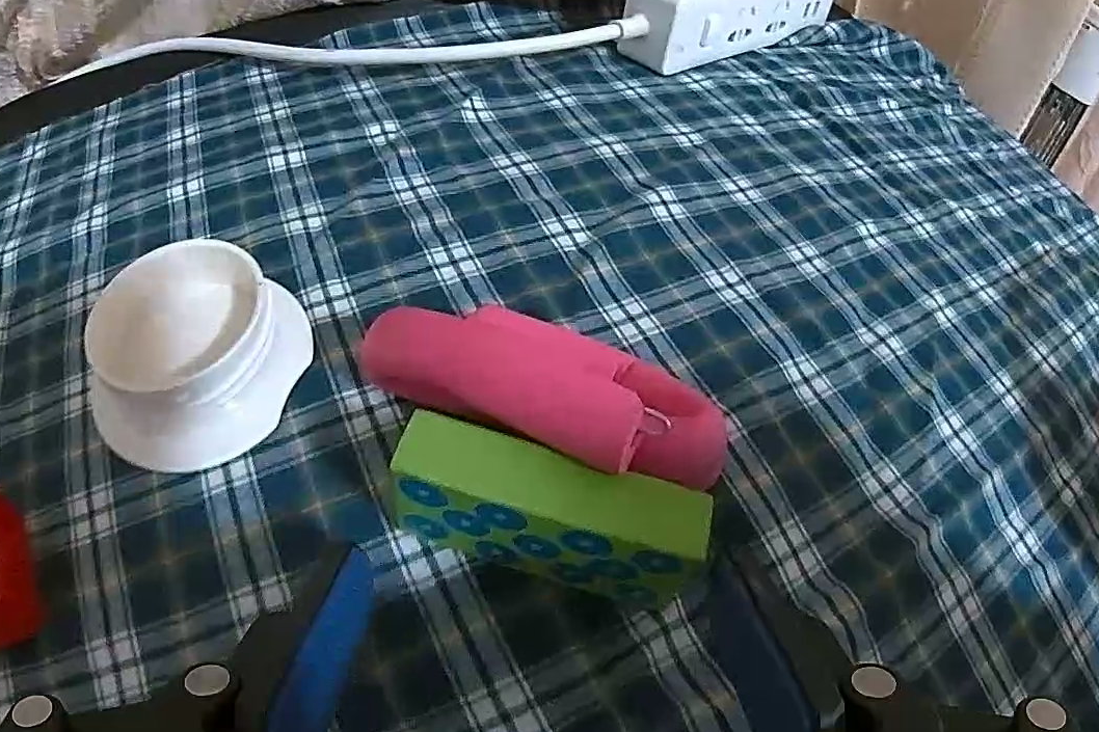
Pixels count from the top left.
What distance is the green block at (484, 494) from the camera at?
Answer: 11.3 centimeters.
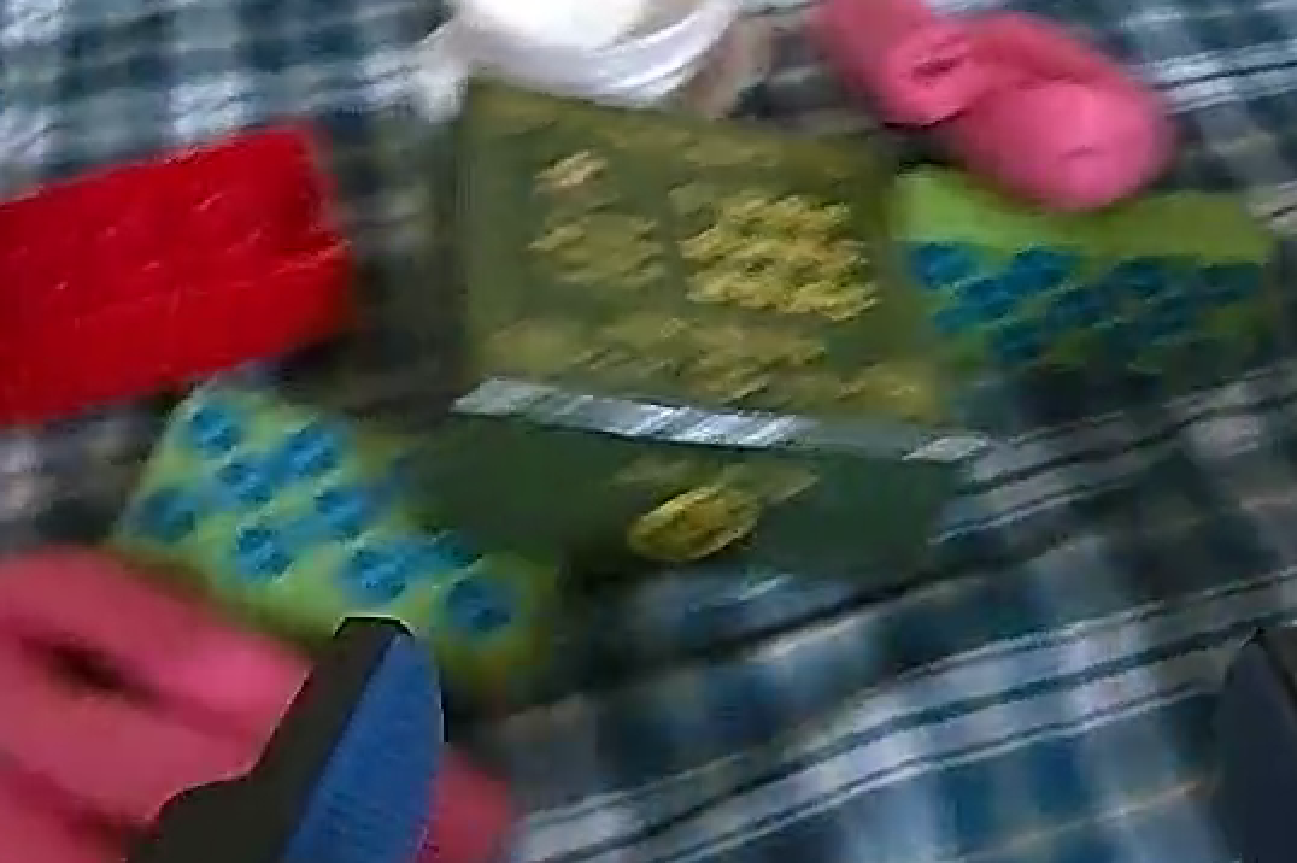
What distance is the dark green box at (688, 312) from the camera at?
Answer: 18.8 centimeters.
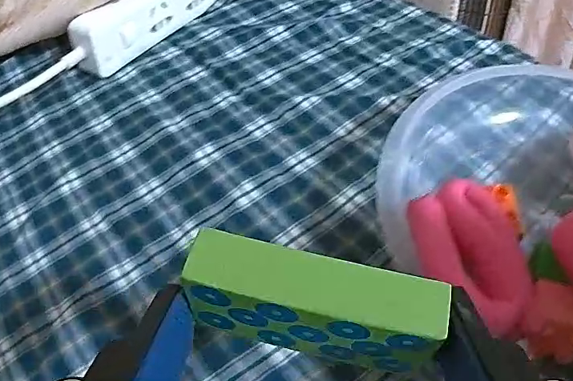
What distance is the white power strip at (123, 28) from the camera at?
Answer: 33.9 centimeters.
